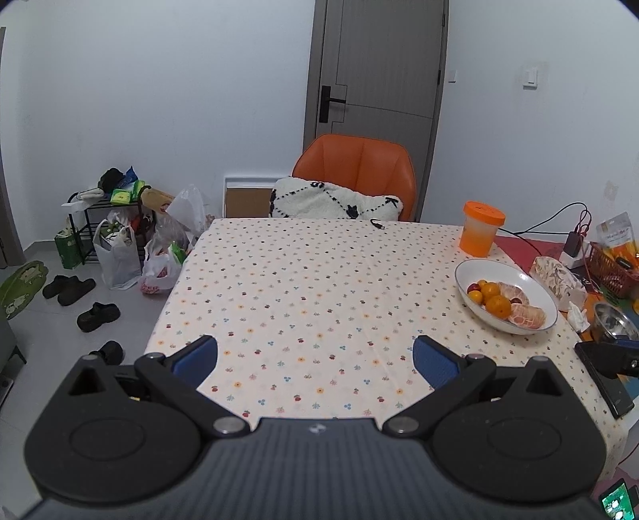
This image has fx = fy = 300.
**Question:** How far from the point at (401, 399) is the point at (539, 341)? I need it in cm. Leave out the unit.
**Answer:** 28.3

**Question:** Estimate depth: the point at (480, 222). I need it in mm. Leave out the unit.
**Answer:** 578

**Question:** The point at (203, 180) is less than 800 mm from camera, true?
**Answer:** No.

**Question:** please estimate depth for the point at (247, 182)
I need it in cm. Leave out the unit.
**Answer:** 181.0

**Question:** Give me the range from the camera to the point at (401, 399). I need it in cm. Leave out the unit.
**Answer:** 29.6

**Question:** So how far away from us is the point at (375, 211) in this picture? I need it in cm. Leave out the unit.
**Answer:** 102.8

